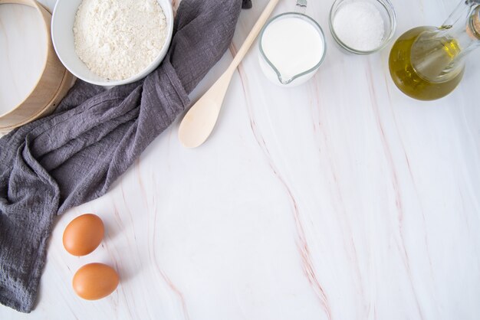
Query: Tell me the width of the brown egg at <95, 281> in the real world. [m]
Result: Just about 0.043 metres.
Query: Give me the direct distance from the brown egg at <95, 281> to the olive oil in bottle at <430, 69>. [m]
Result: About 0.474 metres, straight-line.
Query: How much jaw opening does the olive oil in bottle at <430, 69> require, in m?
Result: Best guess: 0.091 metres.
Query: What's the z-distance of the brown egg at <95, 281> from the camera, in m?
Result: Roughly 0.650 metres.
